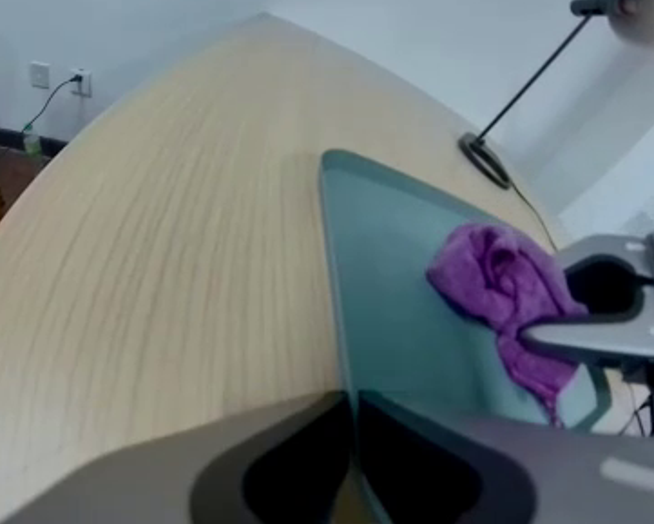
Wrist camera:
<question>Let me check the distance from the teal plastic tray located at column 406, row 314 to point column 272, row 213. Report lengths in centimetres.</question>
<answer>About 10.0 cm apart.</answer>
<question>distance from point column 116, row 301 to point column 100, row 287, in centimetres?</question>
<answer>Around 0.9 cm, point to point.</answer>
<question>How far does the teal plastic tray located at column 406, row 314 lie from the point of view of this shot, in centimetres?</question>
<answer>The teal plastic tray located at column 406, row 314 sits about 16.0 cm away.</answer>
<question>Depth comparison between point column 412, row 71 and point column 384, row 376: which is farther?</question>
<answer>The more distant is point column 412, row 71.</answer>
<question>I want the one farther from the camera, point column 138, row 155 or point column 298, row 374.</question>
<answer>The more distant is point column 138, row 155.</answer>
